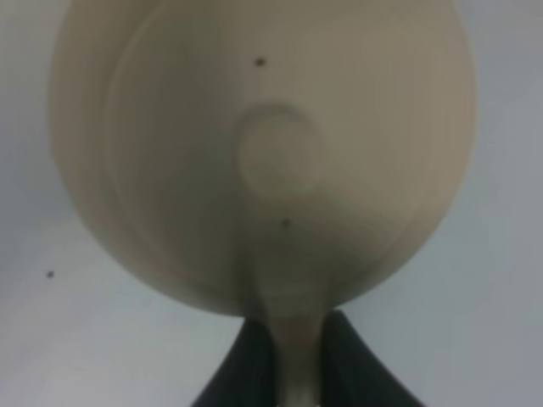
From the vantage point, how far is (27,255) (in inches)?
7.04

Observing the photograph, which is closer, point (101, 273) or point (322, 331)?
point (322, 331)

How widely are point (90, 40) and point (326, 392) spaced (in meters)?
0.116

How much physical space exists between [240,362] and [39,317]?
133 mm

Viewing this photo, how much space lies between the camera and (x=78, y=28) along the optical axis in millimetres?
149

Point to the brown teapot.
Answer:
(263, 153)

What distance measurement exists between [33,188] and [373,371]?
0.419 feet

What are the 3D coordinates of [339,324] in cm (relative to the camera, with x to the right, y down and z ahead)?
(1.4, 2.5, 10.8)

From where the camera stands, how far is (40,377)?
0.215 metres

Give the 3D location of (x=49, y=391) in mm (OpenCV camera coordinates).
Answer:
(-96, 80, 223)

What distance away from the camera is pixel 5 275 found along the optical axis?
177mm

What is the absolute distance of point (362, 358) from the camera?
0.308ft

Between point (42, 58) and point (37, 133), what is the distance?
0.023 metres

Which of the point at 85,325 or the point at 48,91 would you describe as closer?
the point at 48,91

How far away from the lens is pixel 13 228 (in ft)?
0.558

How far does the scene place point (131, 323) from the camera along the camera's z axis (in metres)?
0.234

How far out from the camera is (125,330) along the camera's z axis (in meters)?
0.236
